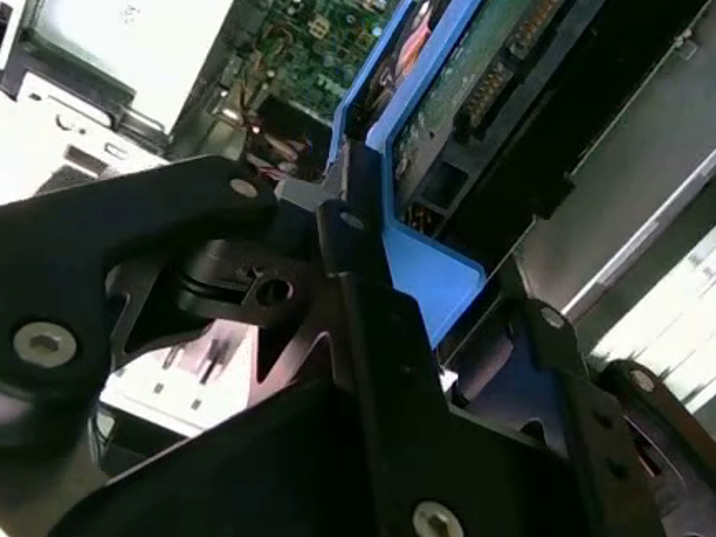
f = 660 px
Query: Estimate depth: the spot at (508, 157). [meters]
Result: Its depth is about 0.131 m.
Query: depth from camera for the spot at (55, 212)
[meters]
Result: Estimated at 0.084 m.
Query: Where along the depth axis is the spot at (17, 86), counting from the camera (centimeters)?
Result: Its depth is about 30.9 cm.
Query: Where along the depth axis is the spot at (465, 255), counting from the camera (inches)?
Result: 5.5 in from the camera.
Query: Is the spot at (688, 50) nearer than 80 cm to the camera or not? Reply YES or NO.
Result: YES
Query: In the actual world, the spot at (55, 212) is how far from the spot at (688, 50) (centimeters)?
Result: Roughly 43.8 cm in a straight line.
